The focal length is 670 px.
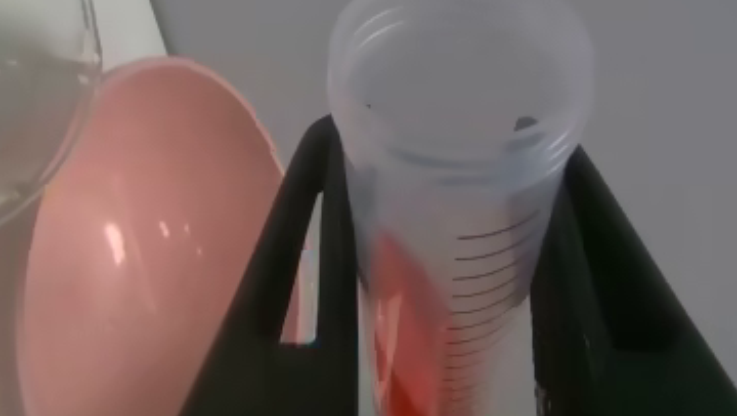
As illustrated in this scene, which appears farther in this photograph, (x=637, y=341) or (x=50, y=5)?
(x=50, y=5)

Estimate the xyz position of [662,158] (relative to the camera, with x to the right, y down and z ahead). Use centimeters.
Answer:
(13.1, -2.2, 29.1)

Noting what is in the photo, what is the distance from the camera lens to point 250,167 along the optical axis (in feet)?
0.863

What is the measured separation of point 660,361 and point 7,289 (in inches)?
5.30

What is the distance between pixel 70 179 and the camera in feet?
0.775

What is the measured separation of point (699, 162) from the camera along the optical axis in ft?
0.946

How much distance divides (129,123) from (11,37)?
5.8cm

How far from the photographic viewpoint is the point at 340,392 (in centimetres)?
7.6

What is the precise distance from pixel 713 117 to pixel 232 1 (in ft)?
0.726

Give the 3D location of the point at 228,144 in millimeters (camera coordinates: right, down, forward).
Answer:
(-54, -25, 257)

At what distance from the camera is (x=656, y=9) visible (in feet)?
0.863

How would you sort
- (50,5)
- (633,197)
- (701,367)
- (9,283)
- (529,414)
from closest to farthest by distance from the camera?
(701,367) < (9,283) < (50,5) < (633,197) < (529,414)

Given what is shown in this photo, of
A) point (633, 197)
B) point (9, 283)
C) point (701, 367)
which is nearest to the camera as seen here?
point (701, 367)

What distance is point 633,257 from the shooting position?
0.088 meters

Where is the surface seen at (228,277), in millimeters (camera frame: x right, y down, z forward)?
(-57, 28, 275)

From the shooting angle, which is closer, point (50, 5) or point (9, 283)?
point (9, 283)

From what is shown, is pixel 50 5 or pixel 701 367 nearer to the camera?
pixel 701 367

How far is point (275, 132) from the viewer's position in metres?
0.335

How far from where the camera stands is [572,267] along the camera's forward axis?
9.0 cm

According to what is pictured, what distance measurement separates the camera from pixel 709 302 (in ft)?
1.045

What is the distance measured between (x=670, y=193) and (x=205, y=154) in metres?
0.205

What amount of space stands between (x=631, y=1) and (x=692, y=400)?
0.230m

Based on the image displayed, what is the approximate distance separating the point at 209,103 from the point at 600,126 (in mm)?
169
